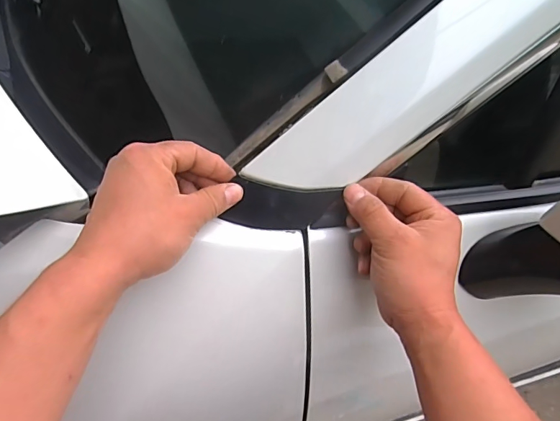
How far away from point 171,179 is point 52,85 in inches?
13.68

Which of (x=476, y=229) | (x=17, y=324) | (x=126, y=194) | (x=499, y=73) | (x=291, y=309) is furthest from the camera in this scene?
(x=476, y=229)

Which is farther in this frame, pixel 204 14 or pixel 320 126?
pixel 204 14

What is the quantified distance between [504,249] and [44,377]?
0.371m

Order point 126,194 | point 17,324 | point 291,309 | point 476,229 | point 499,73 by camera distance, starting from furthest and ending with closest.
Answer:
1. point 476,229
2. point 291,309
3. point 499,73
4. point 126,194
5. point 17,324

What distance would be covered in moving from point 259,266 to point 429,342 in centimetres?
14.3

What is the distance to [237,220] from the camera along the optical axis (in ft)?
1.131

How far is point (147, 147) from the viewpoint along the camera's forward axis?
29.7cm

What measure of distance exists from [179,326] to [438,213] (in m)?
0.234

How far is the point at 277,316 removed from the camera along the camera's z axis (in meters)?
0.384

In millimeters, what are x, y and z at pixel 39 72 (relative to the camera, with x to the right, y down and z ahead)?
(-305, -175, 544)

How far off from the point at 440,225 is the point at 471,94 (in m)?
0.108

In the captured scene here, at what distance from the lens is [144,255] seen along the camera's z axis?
278 mm

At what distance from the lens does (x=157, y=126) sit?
1.898 ft

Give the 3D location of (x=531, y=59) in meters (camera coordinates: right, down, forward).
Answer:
(0.197, -0.118, 0.332)

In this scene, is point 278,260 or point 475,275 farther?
point 475,275

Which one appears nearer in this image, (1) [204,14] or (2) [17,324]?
(2) [17,324]

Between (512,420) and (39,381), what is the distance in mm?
282

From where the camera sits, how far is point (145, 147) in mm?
297

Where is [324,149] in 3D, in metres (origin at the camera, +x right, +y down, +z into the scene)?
(0.036, -0.049, 0.344)

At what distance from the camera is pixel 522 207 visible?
41.1 centimetres

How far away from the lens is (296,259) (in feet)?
1.202

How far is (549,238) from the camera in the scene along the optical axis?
35.4 cm
